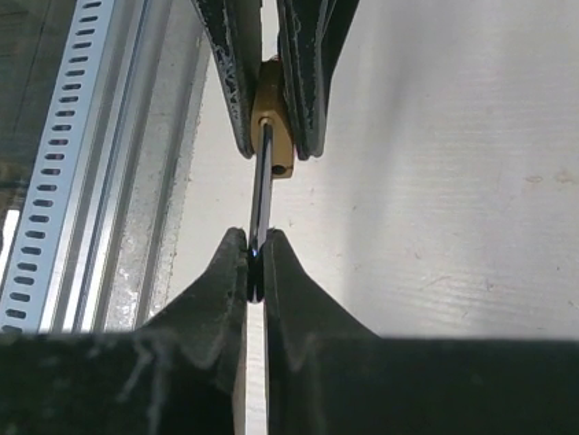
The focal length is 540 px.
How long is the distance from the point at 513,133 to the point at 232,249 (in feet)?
0.64

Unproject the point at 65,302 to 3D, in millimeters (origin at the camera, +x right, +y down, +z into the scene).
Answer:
(-142, 54, 334)

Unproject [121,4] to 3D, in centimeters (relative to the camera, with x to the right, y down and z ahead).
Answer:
(-12.3, -15.5, 37.4)

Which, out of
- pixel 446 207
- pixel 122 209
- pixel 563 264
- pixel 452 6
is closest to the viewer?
pixel 563 264

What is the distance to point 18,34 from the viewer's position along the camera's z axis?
41.4 centimetres

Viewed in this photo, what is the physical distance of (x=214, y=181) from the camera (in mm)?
315

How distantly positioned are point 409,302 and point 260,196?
14.4cm

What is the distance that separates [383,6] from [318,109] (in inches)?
6.78

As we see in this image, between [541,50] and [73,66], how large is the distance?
12.01 inches

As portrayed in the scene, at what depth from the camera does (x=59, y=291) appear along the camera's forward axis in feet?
1.11

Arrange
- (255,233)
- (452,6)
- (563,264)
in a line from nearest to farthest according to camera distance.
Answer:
(255,233), (563,264), (452,6)

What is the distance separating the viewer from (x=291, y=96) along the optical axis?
0.16m

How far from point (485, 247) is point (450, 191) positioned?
0.104 ft

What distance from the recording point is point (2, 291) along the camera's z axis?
1.158ft

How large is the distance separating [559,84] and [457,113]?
49 millimetres

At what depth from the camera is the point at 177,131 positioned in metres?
0.34

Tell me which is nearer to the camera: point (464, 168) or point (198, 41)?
point (464, 168)

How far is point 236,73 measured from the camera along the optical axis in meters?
0.15

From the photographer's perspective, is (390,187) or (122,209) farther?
(122,209)

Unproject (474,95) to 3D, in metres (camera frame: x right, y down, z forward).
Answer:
(0.095, -0.063, 0.276)

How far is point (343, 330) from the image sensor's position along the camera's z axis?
0.08 m

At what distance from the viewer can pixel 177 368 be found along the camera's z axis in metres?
0.04

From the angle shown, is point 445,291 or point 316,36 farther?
point 445,291
